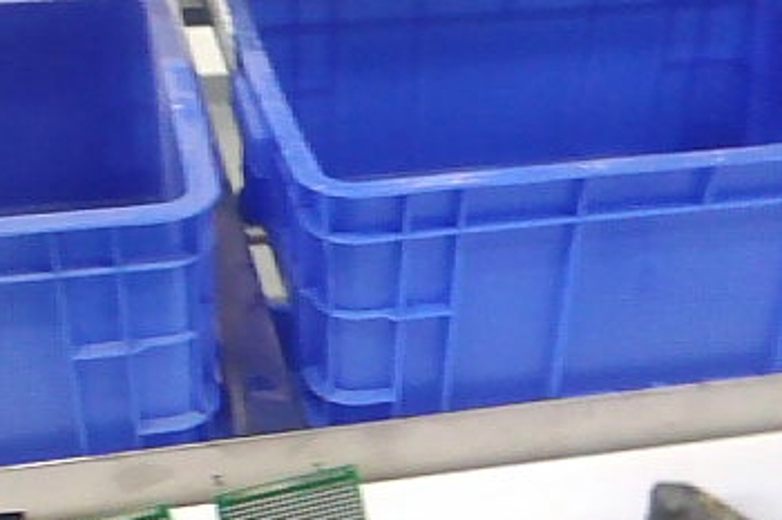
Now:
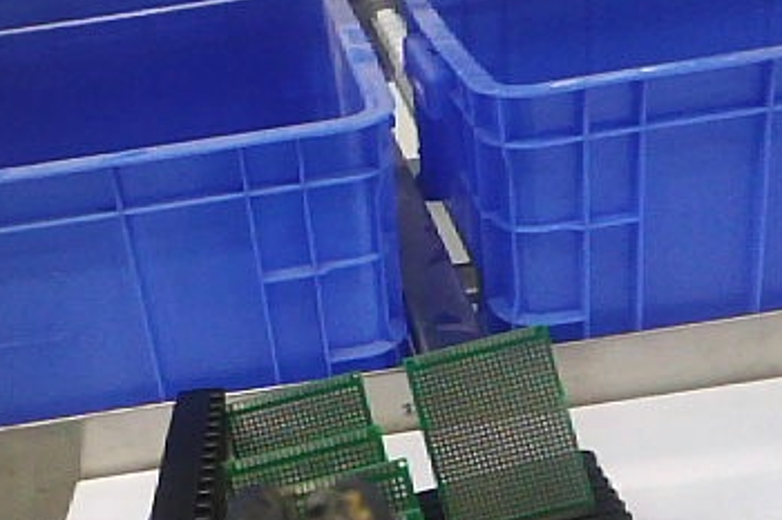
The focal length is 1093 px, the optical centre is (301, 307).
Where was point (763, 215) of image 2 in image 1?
[565, 310]
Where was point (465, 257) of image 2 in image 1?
[284, 301]
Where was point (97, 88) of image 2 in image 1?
out of view
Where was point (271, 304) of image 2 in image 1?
[79, 379]
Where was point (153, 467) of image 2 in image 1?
out of view
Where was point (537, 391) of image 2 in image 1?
out of view
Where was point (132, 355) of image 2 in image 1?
out of view
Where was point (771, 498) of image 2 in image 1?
out of view
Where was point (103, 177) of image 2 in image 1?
out of view
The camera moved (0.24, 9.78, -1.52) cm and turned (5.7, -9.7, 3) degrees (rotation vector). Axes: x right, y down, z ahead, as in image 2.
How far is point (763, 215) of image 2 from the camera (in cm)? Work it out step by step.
Same point in image 1: (565, 310)
Lens distortion: small
With the camera's turn undone = (565, 310) rotated by (-5.7, 9.7, -3) degrees = (776, 403)
Parallax in y = 403 - 215 = 188 px
Pixels from centre = 403 - 307 = 96 px
Depth = (focal length * move down - pixels from centre * move ahead) / parallax = (1093 * 9.78 - 96 * (-1.52)) / 188 = (10689.54 - (-145.92)) / 188 = 10835.46 / 188 = 57.6 cm
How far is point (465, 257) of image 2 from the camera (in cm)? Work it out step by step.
Same point in image 1: (284, 301)
Lens distortion: small
With the camera's turn undone = (284, 301) rotated by (-5.7, 9.7, -3) degrees = (473, 407)
Parallax in y = 407 - 257 = 150 px
Pixels from centre = 407 - 307 = 100 px
Depth = (focal length * move down - pixels from centre * move ahead) / parallax = (1093 * 9.78 - 100 * (-1.52)) / 150 = (10689.54 - (-152)) / 150 = 10841.54 / 150 = 72.3 cm
